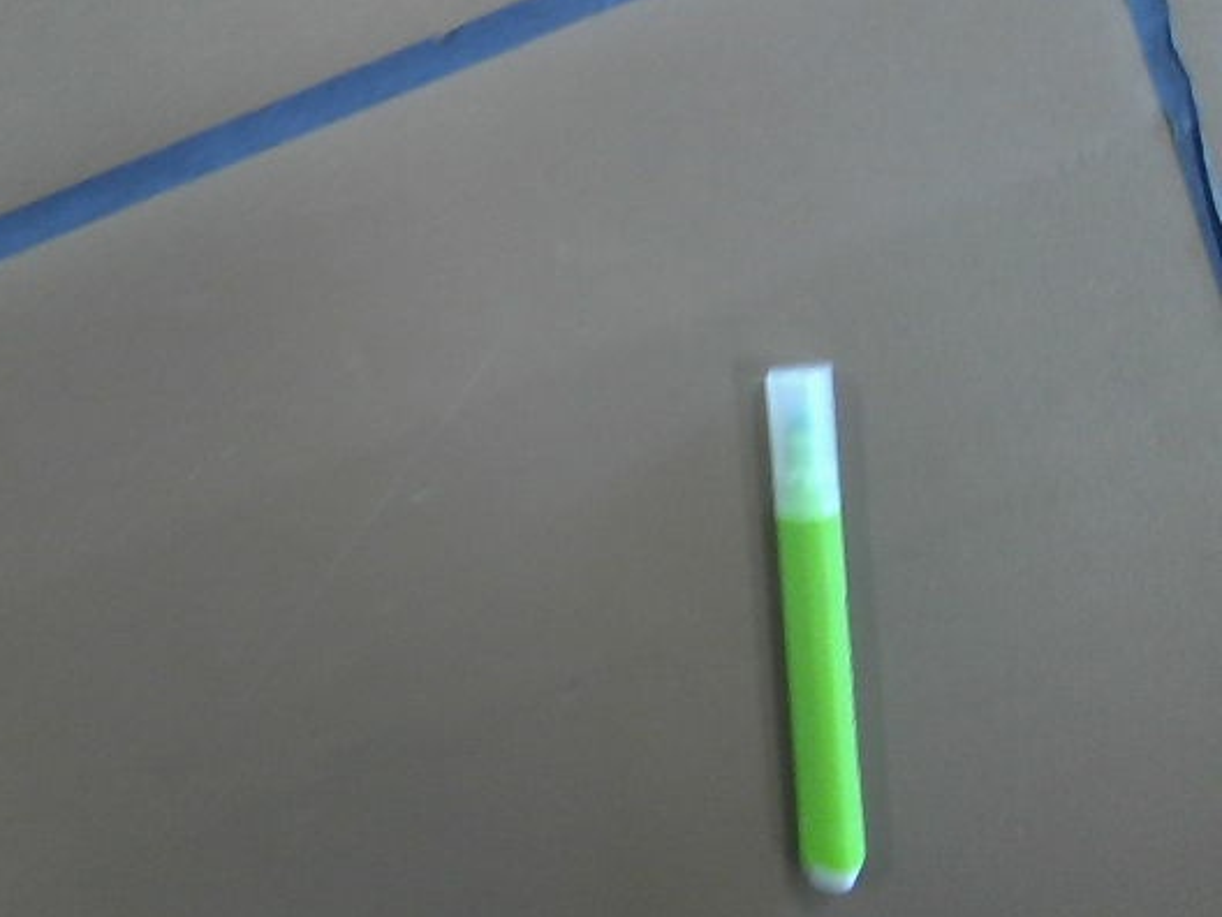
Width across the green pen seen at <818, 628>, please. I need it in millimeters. It measures about 16 mm.
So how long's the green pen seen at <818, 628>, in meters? It comes to about 0.133 m.
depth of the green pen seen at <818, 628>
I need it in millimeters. Roughly 263 mm from the viewpoint.
